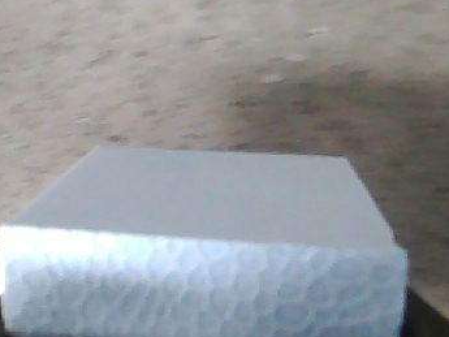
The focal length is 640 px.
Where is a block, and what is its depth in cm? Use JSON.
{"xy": [204, 301], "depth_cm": 9.8}
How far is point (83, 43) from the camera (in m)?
0.227
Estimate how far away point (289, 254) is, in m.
0.096
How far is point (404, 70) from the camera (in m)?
0.213
